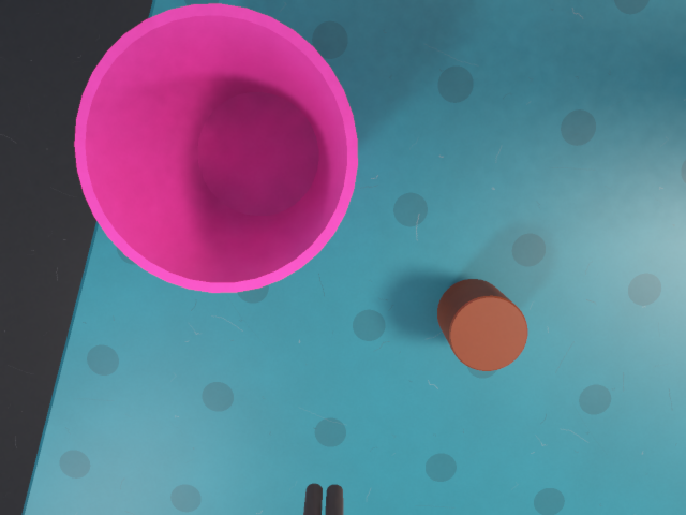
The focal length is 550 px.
Is pixel 669,64 positioned less than 400 millimetres from the arm's fingertips? Answer: Yes.
Work out how much the end effector should move sideways and vertically to point at the cup near 215,148. (in mm) A rough figure will do. Answer: Left 49 millimetres / up 66 millimetres.
What three-part shift, in the hand's frame, reaches pixel 442,11? (in mm) A rough figure will do. Answer: Right 44 millimetres / up 120 millimetres / forward 145 millimetres.
